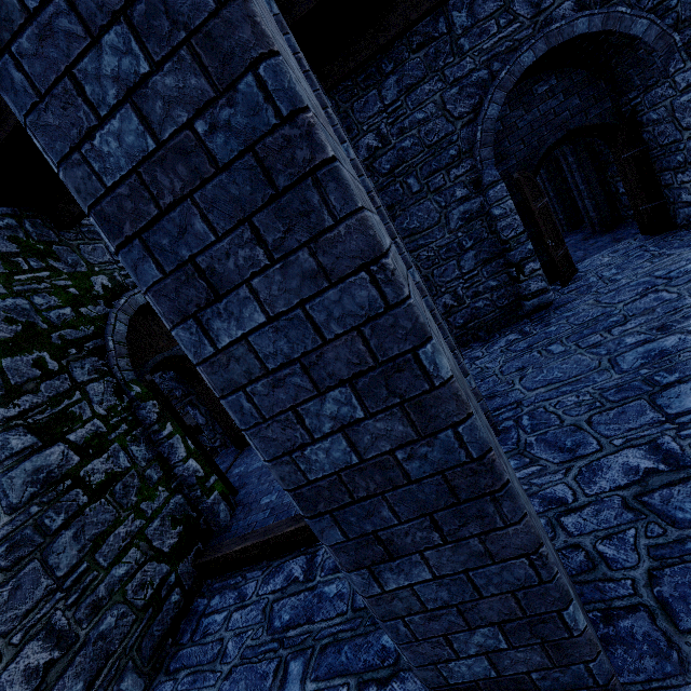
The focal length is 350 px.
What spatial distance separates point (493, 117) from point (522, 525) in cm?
693

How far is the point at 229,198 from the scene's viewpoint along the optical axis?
129cm

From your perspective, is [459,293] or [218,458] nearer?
[459,293]

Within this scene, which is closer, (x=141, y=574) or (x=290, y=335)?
(x=290, y=335)

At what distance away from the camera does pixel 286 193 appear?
49.4 inches

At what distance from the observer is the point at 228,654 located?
3.67 metres

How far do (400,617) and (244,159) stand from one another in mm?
2294

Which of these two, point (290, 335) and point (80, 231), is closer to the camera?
point (290, 335)

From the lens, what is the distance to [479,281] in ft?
23.3

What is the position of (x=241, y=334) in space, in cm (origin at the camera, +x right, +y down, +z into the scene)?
(-44, -5, 146)

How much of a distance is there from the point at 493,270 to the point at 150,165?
22.6 feet

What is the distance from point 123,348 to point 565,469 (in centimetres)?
624

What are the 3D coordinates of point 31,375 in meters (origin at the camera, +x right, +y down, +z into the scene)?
(-3.87, 0.37, 4.26)

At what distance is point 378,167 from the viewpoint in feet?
22.1

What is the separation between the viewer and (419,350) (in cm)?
136

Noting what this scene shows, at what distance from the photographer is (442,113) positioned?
6305 millimetres

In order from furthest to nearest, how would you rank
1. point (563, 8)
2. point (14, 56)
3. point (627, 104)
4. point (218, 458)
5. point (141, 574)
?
point (218, 458) > point (627, 104) > point (563, 8) > point (141, 574) > point (14, 56)

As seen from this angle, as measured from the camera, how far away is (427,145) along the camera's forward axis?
6496mm

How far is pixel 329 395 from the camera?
1.49 meters

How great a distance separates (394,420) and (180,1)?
5.42ft

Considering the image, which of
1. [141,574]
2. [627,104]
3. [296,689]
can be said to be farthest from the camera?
[627,104]

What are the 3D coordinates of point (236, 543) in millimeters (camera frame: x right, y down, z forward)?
(-1500, 2740, 4777)

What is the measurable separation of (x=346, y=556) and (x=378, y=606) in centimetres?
36
